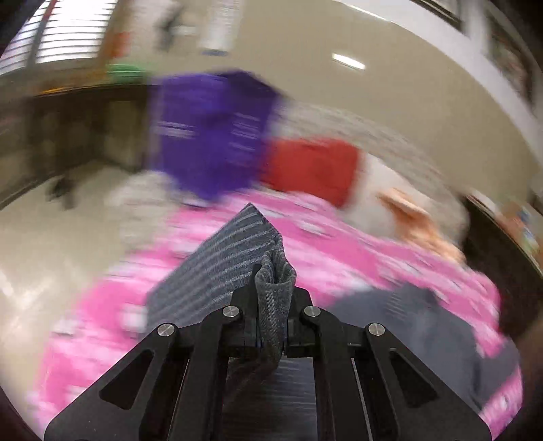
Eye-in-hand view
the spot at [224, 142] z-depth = 18.3in.
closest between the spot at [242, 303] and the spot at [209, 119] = The spot at [242, 303].
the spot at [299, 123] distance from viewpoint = 34.9in.
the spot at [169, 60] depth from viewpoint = 42.6in.
